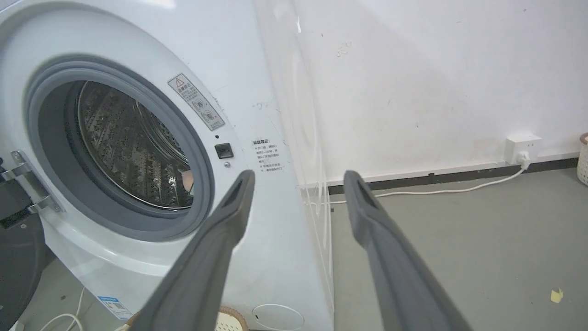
Operator: distance from camera to the surface at (495, 228)? Roughly is fine. Write numbers in words.
Robot: sixty-three centimetres
Operator: Looking at this photo, would you say the surface at (290, 167) is nearer to the camera than the surface at (434, 101)?
Robot: yes
Operator: Of the two, the surface at (234, 63) and the surface at (408, 189), which one is farther back?
Robot: the surface at (408, 189)
Operator: Identify whichever of the surface at (140, 235) and the surface at (510, 183) lies farther from the camera.
Robot: the surface at (510, 183)
Operator: Compute the norm of the vector from the surface at (140, 235) to the surface at (290, 167). Roughly is fine. Write numbers in words.
Robot: thirty-six centimetres
